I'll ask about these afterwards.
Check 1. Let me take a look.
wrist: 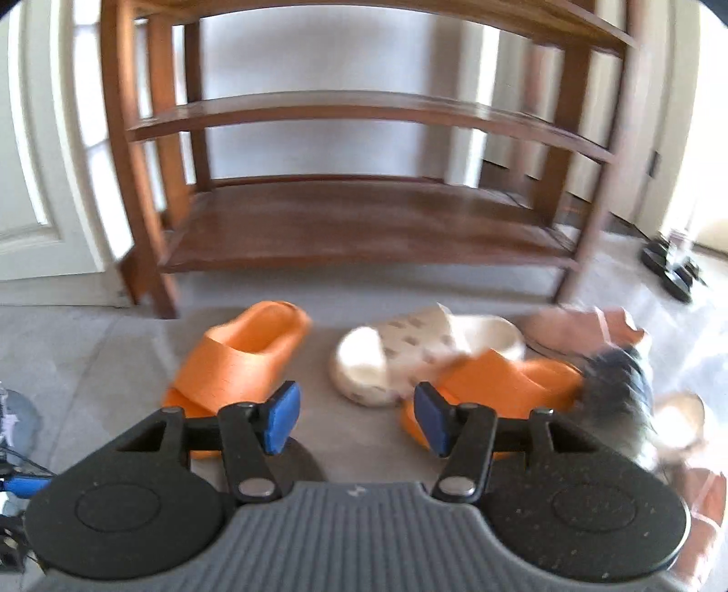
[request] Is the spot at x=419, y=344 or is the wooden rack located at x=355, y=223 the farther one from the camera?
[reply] the wooden rack located at x=355, y=223
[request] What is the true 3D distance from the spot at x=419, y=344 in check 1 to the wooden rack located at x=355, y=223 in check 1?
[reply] 9.1 inches
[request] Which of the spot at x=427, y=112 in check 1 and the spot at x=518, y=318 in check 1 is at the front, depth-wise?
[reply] the spot at x=427, y=112 in check 1
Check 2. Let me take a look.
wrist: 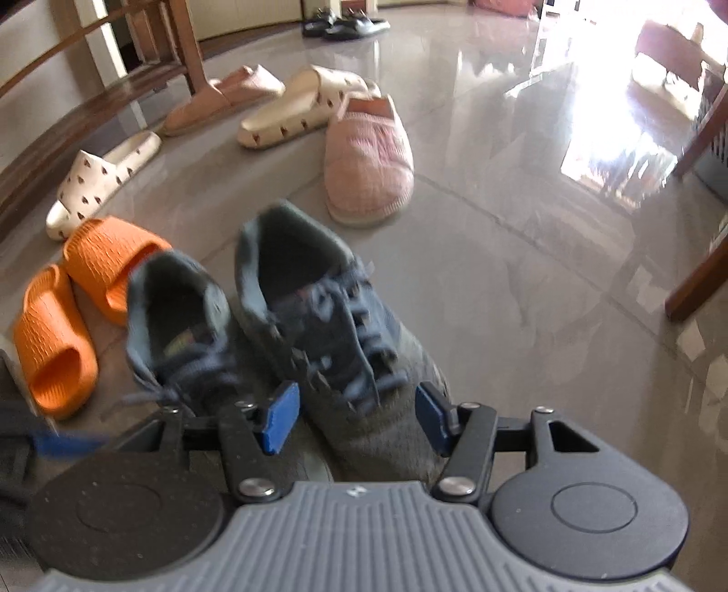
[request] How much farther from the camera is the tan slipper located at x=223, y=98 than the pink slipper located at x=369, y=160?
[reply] 5.4 inches
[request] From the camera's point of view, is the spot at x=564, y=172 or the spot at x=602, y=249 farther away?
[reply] the spot at x=564, y=172
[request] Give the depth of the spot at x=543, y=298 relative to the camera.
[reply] 12.2 inches
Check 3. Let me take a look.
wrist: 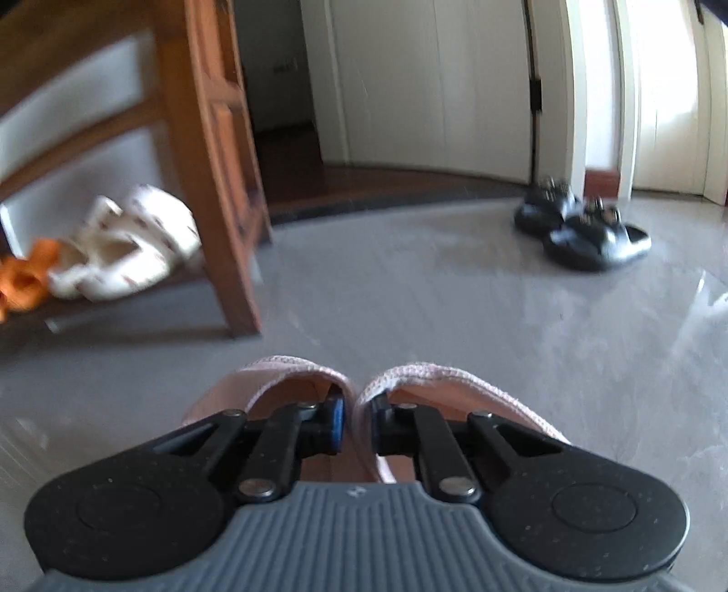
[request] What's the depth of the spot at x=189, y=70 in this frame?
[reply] 8.5 inches
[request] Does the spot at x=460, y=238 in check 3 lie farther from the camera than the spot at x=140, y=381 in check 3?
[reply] yes
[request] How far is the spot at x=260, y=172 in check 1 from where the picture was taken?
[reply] 27.9 inches
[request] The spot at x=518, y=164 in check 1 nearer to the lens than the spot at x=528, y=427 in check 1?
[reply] no
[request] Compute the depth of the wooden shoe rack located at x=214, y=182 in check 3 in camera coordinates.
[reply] 11.0 inches
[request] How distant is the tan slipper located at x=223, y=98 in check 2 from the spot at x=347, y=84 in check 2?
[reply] 8.8 inches
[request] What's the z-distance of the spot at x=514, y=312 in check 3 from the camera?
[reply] 13.8 inches
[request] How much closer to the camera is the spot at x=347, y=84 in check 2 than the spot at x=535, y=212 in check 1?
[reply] 5.9 inches
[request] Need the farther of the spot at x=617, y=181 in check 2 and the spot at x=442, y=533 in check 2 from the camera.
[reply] the spot at x=617, y=181 in check 2
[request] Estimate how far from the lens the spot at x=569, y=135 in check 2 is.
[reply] 19.3 inches
